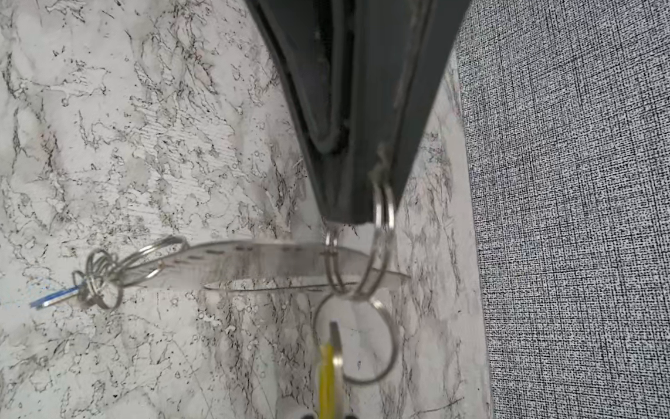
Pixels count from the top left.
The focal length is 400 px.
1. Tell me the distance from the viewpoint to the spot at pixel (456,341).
Approximately 58.4 cm.
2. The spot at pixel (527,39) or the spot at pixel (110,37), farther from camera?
The spot at pixel (527,39).
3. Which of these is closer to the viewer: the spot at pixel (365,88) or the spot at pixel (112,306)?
The spot at pixel (365,88).
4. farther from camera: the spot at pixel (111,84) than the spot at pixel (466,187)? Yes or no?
No.
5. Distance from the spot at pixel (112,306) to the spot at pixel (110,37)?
Approximately 21.7 cm.
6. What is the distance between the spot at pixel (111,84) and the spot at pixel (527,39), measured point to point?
Approximately 66.5 cm.
